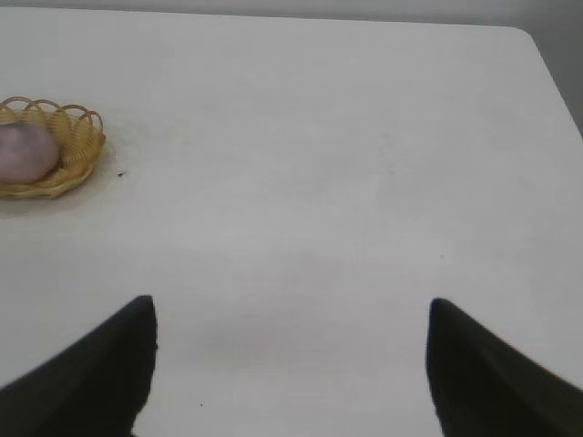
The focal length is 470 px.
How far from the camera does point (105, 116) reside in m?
0.507

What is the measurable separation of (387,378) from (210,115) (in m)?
0.329

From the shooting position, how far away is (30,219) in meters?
0.414

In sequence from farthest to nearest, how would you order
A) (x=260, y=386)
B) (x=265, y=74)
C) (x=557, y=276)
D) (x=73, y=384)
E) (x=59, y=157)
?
(x=265, y=74) → (x=59, y=157) → (x=557, y=276) → (x=260, y=386) → (x=73, y=384)

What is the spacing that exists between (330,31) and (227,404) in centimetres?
49.7

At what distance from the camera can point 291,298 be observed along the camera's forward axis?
1.201 ft

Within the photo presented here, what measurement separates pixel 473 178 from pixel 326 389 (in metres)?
0.252

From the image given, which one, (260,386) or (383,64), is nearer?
(260,386)

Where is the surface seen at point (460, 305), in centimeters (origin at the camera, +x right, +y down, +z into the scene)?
(12.9, 7.5, 36.5)

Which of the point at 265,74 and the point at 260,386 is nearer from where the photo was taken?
the point at 260,386

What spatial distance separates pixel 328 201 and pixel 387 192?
5.8cm

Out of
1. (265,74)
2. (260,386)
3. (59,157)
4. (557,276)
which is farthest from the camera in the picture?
(265,74)

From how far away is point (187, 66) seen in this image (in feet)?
1.884

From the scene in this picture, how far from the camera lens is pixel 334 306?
362mm

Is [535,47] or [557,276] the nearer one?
[557,276]

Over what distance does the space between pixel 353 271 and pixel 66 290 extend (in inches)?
8.95

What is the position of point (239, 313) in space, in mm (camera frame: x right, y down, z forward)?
(-42, 80, 357)

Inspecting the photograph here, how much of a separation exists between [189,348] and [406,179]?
0.252 meters

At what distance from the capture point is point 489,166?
18.31 inches

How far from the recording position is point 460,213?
0.425 m

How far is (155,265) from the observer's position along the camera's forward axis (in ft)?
1.261

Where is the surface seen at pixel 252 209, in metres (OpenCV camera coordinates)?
(-0.038, 0.001, 0.425)

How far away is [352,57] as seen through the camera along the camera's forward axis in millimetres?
591
